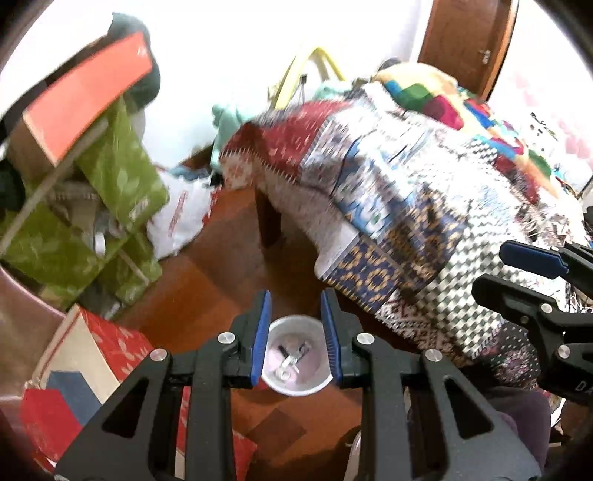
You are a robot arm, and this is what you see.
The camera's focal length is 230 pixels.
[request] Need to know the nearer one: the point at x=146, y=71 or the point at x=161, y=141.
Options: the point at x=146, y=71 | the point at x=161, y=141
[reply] the point at x=146, y=71
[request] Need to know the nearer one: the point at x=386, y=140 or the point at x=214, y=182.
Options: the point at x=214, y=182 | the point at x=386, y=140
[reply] the point at x=386, y=140
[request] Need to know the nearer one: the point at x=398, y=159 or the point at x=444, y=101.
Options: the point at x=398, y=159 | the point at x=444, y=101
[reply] the point at x=398, y=159
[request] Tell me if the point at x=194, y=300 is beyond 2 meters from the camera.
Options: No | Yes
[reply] No
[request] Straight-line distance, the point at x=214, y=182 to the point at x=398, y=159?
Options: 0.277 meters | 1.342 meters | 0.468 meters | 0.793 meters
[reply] 0.793 meters
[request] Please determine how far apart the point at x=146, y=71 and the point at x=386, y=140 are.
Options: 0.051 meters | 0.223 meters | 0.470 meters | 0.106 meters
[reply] 0.470 meters
